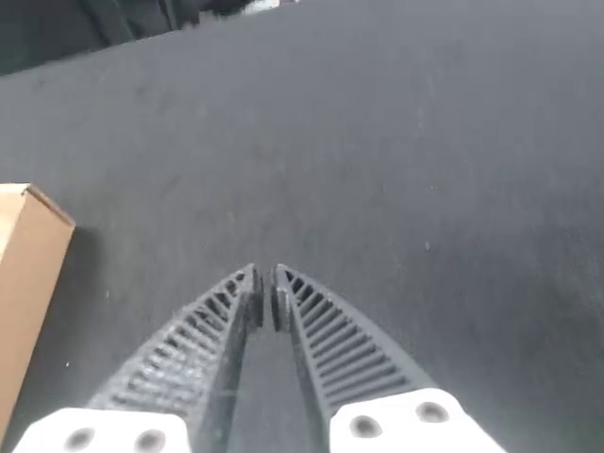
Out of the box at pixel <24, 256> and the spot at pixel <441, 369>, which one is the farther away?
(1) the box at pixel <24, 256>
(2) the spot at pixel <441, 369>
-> (1)
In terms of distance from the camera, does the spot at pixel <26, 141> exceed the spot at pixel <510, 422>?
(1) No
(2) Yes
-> (2)
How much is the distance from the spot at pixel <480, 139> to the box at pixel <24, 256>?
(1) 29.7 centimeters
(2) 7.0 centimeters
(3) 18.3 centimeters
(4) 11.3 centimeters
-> (1)
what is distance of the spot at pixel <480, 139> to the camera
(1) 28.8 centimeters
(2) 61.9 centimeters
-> (1)
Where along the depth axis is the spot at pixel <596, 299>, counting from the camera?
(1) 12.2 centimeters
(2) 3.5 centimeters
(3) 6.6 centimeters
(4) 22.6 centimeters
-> (4)
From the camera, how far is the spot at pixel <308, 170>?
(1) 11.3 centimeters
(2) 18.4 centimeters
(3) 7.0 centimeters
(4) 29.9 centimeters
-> (4)
